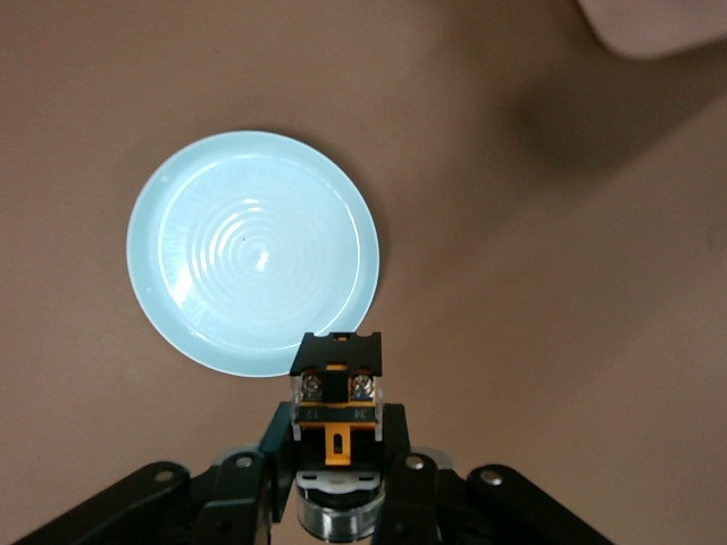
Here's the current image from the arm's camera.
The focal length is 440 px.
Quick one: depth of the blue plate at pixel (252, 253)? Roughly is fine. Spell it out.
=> thirty-four centimetres
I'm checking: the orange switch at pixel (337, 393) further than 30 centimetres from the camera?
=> nope
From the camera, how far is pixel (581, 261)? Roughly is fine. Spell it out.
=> thirty-seven centimetres
